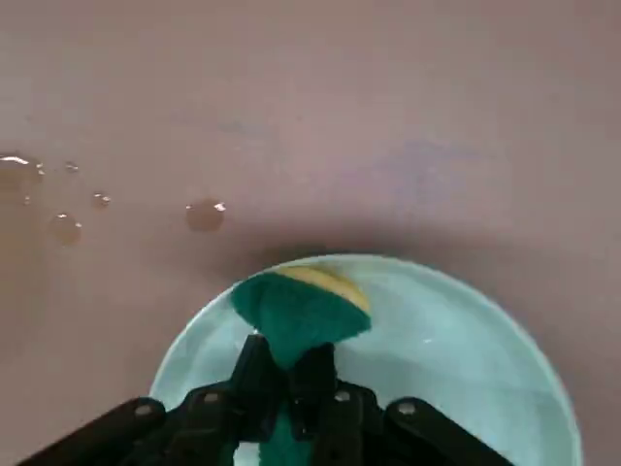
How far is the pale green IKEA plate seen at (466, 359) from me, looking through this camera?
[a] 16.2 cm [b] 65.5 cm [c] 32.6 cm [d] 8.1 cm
[a]
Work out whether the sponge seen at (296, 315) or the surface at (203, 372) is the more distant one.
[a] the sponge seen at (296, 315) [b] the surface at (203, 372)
[b]
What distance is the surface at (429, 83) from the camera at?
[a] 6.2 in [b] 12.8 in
[a]
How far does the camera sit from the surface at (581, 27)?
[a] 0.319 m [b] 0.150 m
[b]
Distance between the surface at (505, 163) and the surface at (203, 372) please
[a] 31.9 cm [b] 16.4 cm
[b]
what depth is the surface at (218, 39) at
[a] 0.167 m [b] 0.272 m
[a]
